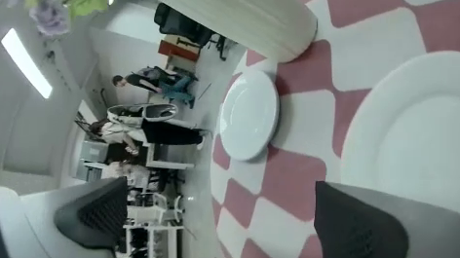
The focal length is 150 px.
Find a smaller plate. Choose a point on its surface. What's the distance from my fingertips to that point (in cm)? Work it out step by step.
Where the fingertips would meet: pixel (207, 181), depth ≈ 10.7 cm
Smaller plate: pixel (249, 112), depth ≈ 22.6 cm
Ahead = object depth - fingertip depth = 22.6 - 10.7 = 11.9 cm
Right of the fingertips ≈ 5.8 cm
Down from the fingertips ≈ -5.2 cm
Total distance = sqrt(ahead^2 + right^2 + down^2) = sqrt(11.9^2 + 5.8^2 + (-5.2)^2) = 14.2 cm
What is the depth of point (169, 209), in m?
2.598
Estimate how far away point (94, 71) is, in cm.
353.7
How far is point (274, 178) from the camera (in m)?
0.170
